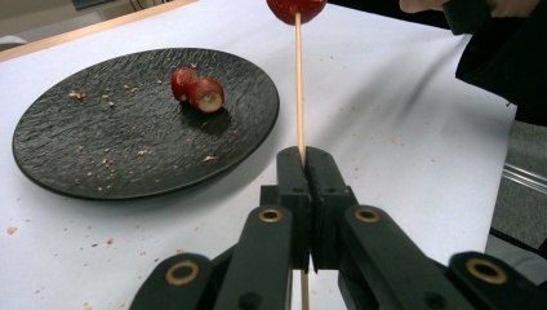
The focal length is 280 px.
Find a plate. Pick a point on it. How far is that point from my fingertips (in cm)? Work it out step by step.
Where the fingertips would meet: at (297, 173), depth: about 11.4 cm
Plate: at (97, 149), depth: about 21.3 cm
Ahead = object depth - fingertip depth = 21.3 - 11.4 = 9.9 cm
Right of the fingertips: about -14.5 cm
Down from the fingertips: about -1.2 cm
Straight-line distance = sqrt(ahead^2 + right^2 + down^2) = sqrt(9.9^2 + (-14.5)^2 + (-1.2)^2) = 17.6 cm
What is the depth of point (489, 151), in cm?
23.3
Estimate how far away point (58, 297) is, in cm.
14.9
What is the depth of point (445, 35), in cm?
40.2
